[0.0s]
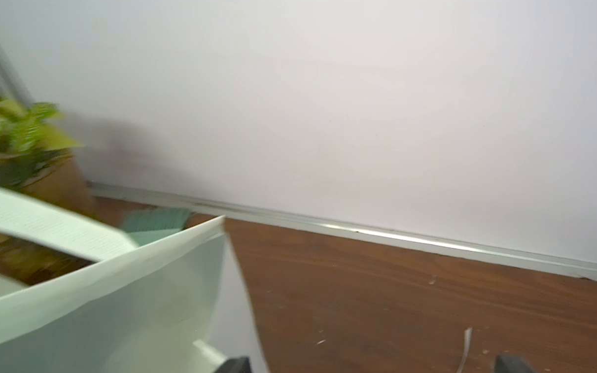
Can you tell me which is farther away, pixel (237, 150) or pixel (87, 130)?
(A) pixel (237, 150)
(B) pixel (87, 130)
(B)
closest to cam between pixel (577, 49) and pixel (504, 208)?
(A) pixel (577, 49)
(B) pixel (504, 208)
(A)
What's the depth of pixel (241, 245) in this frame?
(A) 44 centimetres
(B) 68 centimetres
(B)
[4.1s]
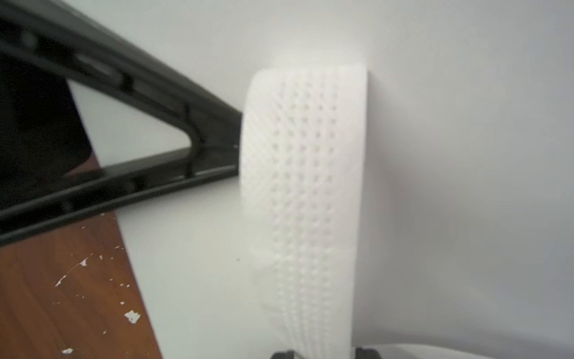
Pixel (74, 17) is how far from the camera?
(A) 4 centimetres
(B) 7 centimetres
(B)
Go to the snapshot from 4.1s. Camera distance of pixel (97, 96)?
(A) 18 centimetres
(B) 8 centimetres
(B)
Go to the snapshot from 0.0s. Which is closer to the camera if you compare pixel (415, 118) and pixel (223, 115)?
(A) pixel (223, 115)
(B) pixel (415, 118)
(B)
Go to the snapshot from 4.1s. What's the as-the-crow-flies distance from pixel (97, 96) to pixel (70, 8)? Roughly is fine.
2 centimetres
